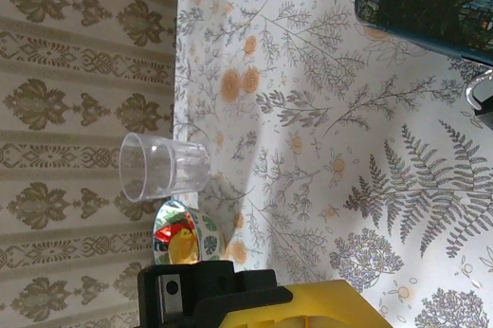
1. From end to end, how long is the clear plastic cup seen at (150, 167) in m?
Probably 0.111 m.
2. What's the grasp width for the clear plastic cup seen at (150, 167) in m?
Probably around 0.071 m.
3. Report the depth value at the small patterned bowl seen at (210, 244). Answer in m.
That's 0.431 m.
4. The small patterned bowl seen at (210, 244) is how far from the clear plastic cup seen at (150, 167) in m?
approx 0.113 m
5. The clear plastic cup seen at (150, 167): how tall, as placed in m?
It's 0.089 m tall.
